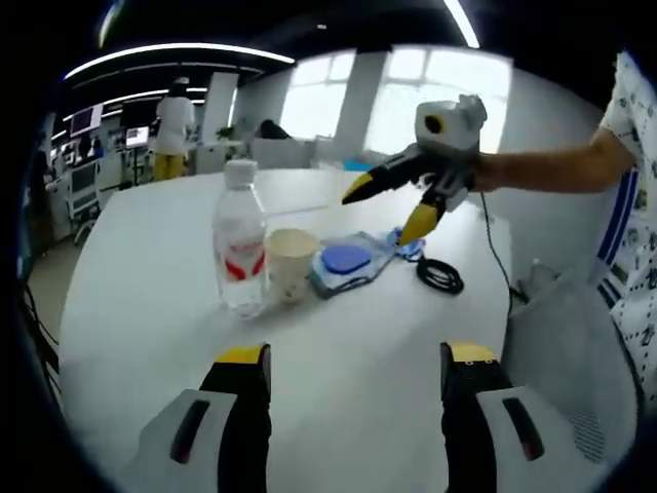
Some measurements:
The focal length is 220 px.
(1) Compare the depth of the surface at 377,252 and the surface at 193,385; which is closer to the camera? Answer in JSON.
Solution: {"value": "surface at 193,385"}
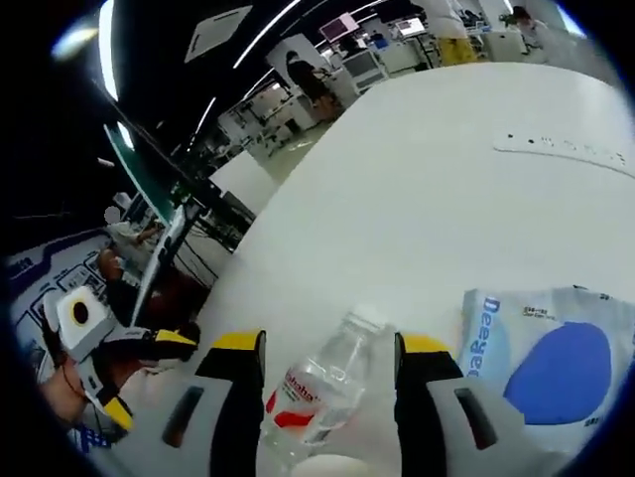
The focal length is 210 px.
(2) Compare the depth of the surface at 375,406 and the surface at 465,254; which is closer to the camera? Answer in JSON.
Solution: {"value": "surface at 375,406"}
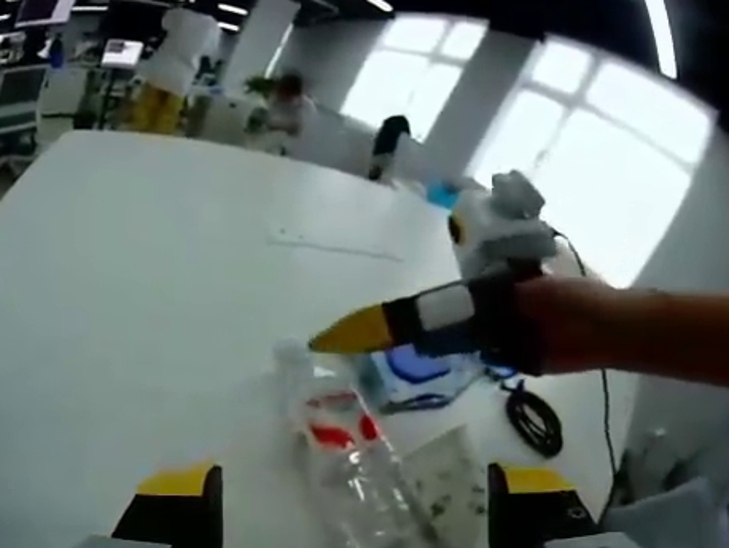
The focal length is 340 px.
(3) Compare the depth of the surface at 556,120 and the surface at 126,193; which is closer to the camera? Answer in JSON.
Solution: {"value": "surface at 126,193"}
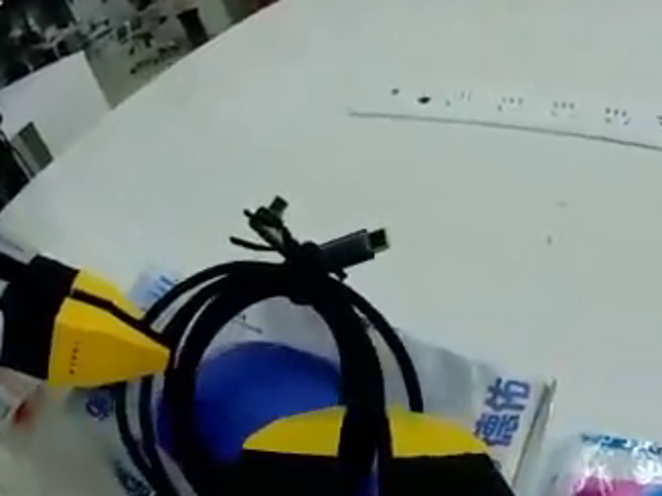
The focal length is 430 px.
(4) Compare the depth of the surface at 501,347 and the surface at 440,288; which is closer to the camera? Answer in JSON.
Solution: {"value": "surface at 501,347"}
